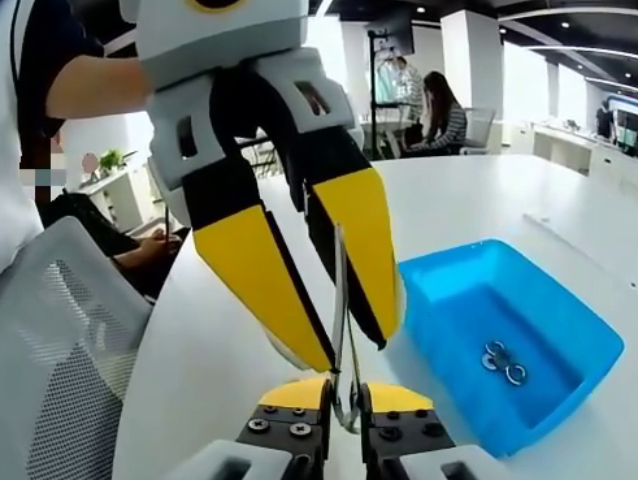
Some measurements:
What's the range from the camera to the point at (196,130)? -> about 8.7 centimeters
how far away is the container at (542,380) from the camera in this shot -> about 13.4 centimeters
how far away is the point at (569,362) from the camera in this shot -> about 13.1 centimeters
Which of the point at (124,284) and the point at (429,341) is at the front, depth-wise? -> the point at (429,341)
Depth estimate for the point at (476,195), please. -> about 46.4 centimeters
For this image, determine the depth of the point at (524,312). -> about 18.9 centimeters
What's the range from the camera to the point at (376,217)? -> about 8.2 centimeters
